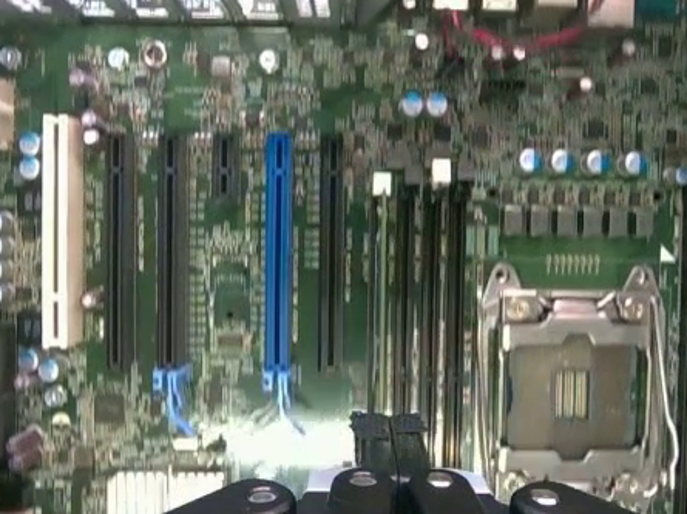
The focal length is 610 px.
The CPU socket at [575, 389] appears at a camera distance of 9.4 inches.
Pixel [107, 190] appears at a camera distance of 9.3 inches.
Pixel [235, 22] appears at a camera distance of 9.1 inches.
